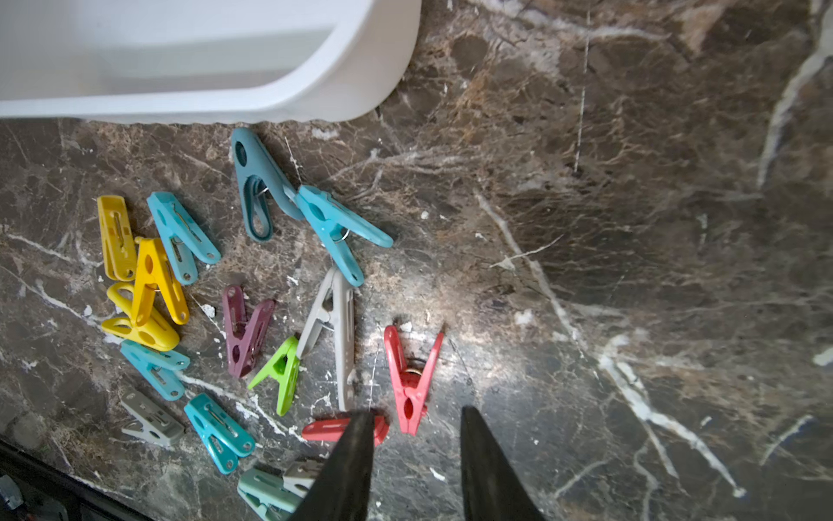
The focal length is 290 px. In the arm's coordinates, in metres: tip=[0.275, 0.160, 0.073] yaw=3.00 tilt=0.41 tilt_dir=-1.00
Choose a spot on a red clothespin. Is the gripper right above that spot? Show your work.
Red clothespin: pixel (410, 375)
Where the gripper would land: (450, 341)
Gap right in the picture ≈ -0.021 m
Gap up in the picture ≈ -0.020 m
Picture right, in the arm's axes = (cos(yaw), sin(yaw)) = (cos(3.00), sin(3.00)) = (-0.990, 0.141)
Picture up, in the arm's axes = (-sin(yaw), cos(yaw)) = (-0.141, -0.990)
Move = gap right · picture right + gap up · picture up = -0.021 · (-0.990, 0.141) + (-0.020) · (-0.141, -0.990) = (0.024, 0.017) m
Target = tip + move = (0.275, 0.160) + (0.024, 0.017) = (0.299, 0.177) m
Distance to move = √(0.024² + 0.017²) = 0.029 m
Lined up (within 0.02 m)? 0.029 ≥ 0.02, so no
